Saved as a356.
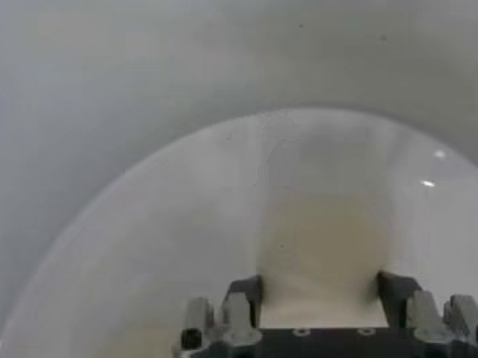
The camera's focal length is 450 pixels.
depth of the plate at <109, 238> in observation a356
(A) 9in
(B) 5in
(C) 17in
A
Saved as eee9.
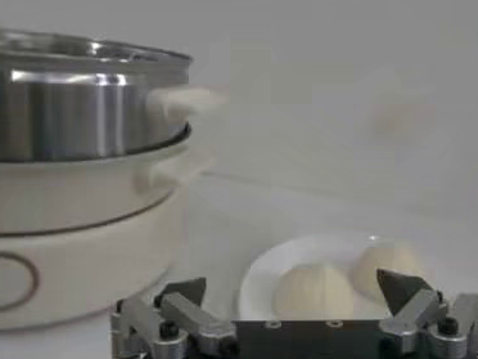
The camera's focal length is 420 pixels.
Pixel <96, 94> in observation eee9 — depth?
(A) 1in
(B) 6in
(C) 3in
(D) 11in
D
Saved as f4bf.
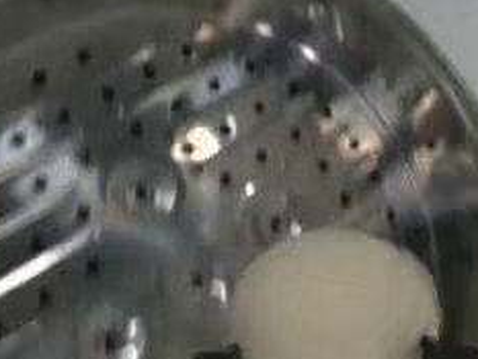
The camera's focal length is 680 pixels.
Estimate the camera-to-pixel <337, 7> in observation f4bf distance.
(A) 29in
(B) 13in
B
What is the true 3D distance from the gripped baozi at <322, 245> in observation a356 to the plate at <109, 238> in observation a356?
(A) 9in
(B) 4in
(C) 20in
B
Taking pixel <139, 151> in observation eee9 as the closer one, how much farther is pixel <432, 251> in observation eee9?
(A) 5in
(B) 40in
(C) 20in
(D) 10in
D
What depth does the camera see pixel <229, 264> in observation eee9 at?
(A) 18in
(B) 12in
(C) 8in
A
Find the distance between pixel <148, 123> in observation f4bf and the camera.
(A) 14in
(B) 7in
A
